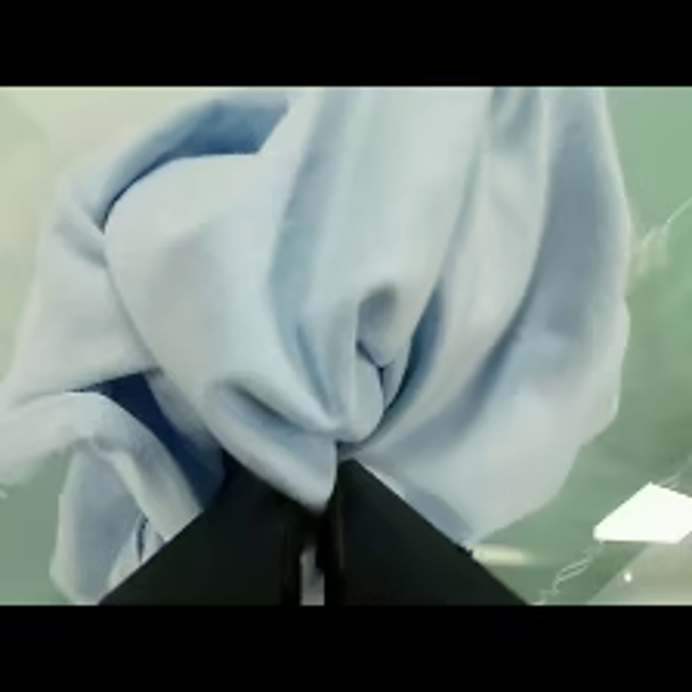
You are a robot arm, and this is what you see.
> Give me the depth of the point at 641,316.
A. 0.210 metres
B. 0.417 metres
B
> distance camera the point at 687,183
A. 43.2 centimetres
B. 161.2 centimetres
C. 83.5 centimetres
A
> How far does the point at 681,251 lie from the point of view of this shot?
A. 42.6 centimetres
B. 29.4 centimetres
A
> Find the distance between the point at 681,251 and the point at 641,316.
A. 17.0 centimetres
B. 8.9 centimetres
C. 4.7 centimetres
C
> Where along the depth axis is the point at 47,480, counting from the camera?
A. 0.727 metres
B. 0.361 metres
B
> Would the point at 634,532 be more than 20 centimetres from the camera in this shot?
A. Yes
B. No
A
